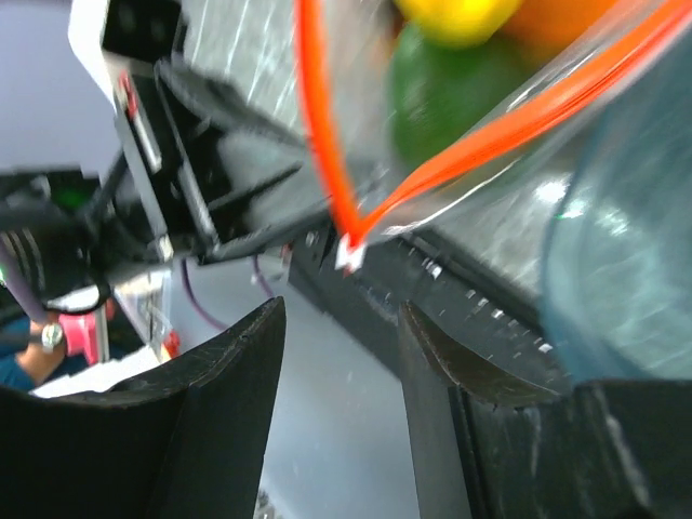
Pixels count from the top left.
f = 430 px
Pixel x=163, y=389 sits 7.2 cm from the camera.
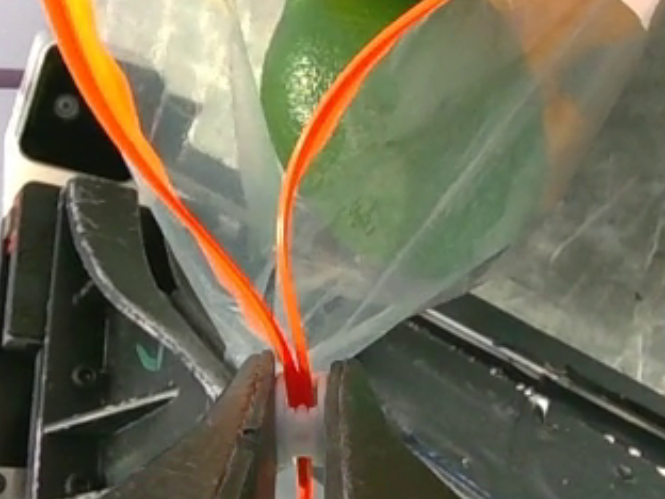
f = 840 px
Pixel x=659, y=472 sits 31.2 cm from the camera.
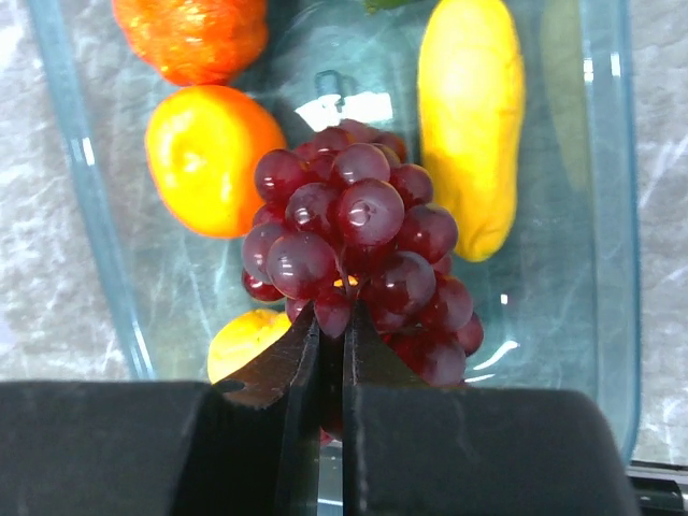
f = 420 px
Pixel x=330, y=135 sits 16.8 cm from the camera.
